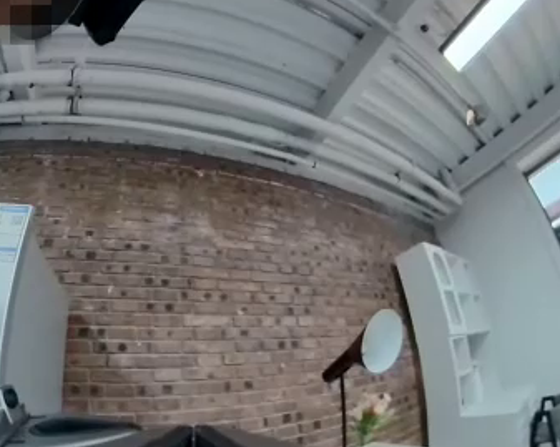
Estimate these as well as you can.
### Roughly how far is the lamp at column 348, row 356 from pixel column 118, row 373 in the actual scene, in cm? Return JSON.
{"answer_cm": 80.8}

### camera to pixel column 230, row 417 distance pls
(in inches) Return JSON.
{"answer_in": 31.9}

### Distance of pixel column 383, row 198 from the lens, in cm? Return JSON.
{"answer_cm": 247.8}

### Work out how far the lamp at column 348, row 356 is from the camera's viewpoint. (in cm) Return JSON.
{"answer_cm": 64.1}

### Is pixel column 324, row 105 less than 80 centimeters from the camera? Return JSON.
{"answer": false}

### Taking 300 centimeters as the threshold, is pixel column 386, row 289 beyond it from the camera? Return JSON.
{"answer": false}

